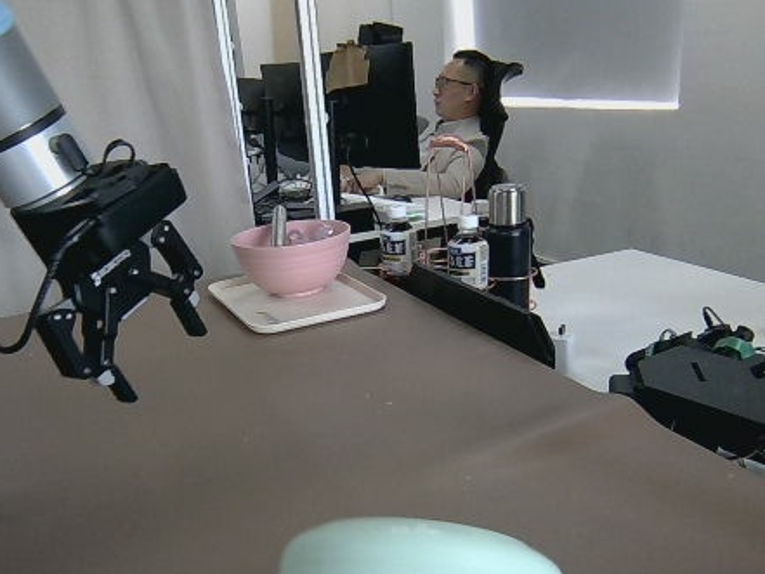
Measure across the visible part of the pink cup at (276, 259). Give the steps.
True span ≈ 17.3 cm
Opposite edges: (238, 259), (346, 259)
Span in pixels = 346 − 238 = 108 px
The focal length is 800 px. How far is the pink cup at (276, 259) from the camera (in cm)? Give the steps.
Distance = focal length × true span / span in pixels = 800 × 17.3 / 108 = 128.1 cm
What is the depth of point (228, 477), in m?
0.77
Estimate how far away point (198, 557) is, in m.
0.65
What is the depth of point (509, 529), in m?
0.64
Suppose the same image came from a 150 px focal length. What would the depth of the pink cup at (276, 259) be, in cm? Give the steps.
Distance = focal length × true span / span in pixels = 150 × 17.3 / 108 = 24.0 cm
